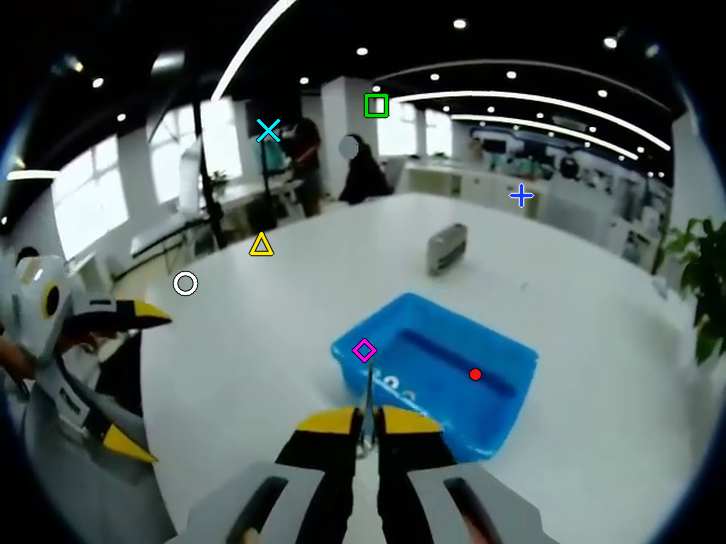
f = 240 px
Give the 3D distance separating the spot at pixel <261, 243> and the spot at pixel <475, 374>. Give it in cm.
As the crow flies, the spot at pixel <261, 243> to the spot at pixel <475, 374> is 60.7 centimeters.
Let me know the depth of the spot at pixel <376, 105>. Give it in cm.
In this image, the depth of the spot at pixel <376, 105> is roughly 321.2 centimeters.
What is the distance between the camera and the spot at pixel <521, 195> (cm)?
The spot at pixel <521, 195> appears at a camera distance of 189.5 centimeters.
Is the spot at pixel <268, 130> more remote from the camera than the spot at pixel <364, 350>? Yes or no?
yes
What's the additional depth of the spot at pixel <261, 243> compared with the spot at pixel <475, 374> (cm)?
The front-to-back separation from the spot at pixel <475, 374> back to the spot at pixel <261, 243> is 38.6 centimeters.
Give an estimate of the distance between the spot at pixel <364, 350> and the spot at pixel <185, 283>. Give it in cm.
The spot at pixel <364, 350> and the spot at pixel <185, 283> sit about 48.0 centimeters from each other.
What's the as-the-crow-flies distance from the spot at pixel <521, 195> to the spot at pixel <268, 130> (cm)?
The spot at pixel <521, 195> and the spot at pixel <268, 130> are 232.5 centimeters apart.
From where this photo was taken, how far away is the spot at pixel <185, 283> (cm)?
Relative to the camera, the spot at pixel <185, 283> sits at a depth of 45.4 centimeters.
